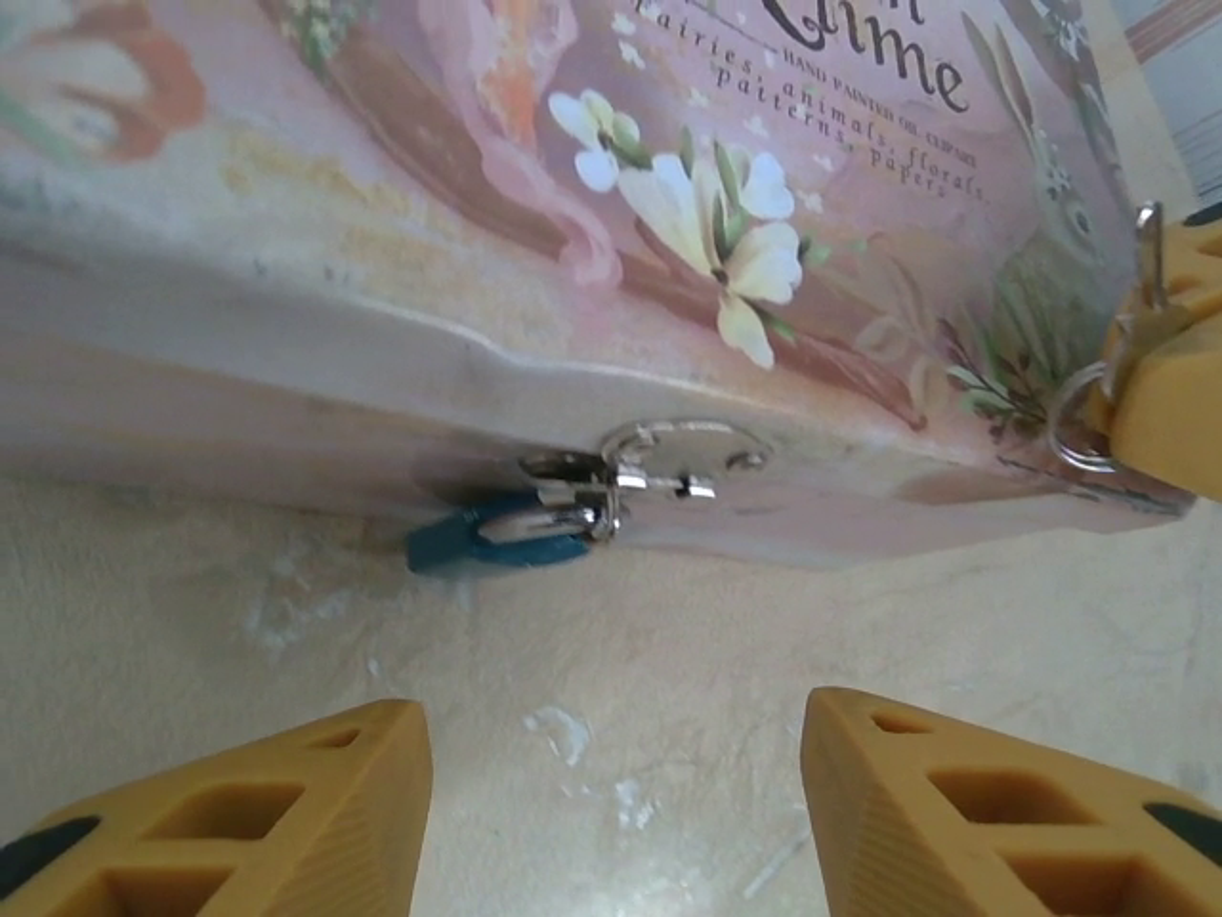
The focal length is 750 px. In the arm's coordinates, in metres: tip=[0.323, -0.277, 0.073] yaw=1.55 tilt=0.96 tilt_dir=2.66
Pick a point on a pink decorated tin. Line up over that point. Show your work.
Pink decorated tin: at (573, 230)
Spot straight below the gripper: (446, 729)
Gap right in the image ≈ -0.024 m, after correcting for the viewing angle (in raw pixels, the point is right of the landing spot)
Gap up in the image ≈ 0.046 m
Image right, in the arm's axes = (cos(yaw), sin(yaw)) = (cos(1.55), sin(1.55)) = (0.021, 1.000)
Image up, in the arm's axes = (-sin(yaw), cos(yaw)) = (-1.000, 0.021)
Move = gap right * image right + gap up * image up = -0.024 * (0.021, 1.000) + 0.046 * (-1.000, 0.021) = (-0.047, -0.023) m
New position = tip + move = (0.323, -0.277) + (-0.047, -0.023) = (0.276, -0.300) m
Distance to move = sqrt((-0.047)^2 + (-0.023)^2) = 0.052 m
Lined up before moving (within 0.02 m)? 0.052 >= 0.02, so no
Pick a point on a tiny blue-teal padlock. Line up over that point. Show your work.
Tiny blue-teal padlock: at (491, 539)
Spot straight below the gripper: (446, 729)
Gap right in the image ≈ -0.010 m, after correcting for the viewing angle (in raw pixels, the point is right of the landing spot)
Gap up in the image ≈ 0.026 m
Image right, in the arm's axes = (cos(yaw), sin(yaw)) = (cos(1.55), sin(1.55)) = (0.021, 1.000)
Image up, in the arm's axes = (-sin(yaw), cos(yaw)) = (-1.000, 0.021)
Move = gap right * image right + gap up * image up = -0.010 * (0.021, 1.000) + 0.026 * (-1.000, 0.021) = (-0.026, -0.009) m
New position = tip + move = (0.323, -0.277) + (-0.026, -0.009) = (0.297, -0.286) m
Distance to move = sqrt((-0.026)^2 + (-0.009)^2) = 0.028 m
Lined up before moving (within 0.02 m)? 0.028 >= 0.02, so no
